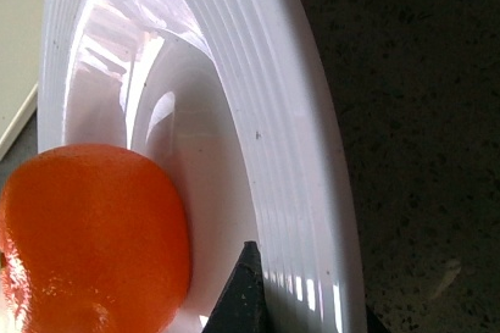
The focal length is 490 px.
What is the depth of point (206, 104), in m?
0.144
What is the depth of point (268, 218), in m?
0.077
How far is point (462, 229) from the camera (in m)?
0.118
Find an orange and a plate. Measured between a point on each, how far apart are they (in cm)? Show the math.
Orange: pixel (93, 244), depth ≈ 13.5 cm
Plate: pixel (179, 59), depth ≈ 15.1 cm
Offset across the image ≈ 5.9 cm
Depth offset = 15.1 − 13.5 = 1.6 cm
Distance = √(offset across the image² + depth offset²) = √(5.9² + 1.6²) = 6.1 cm
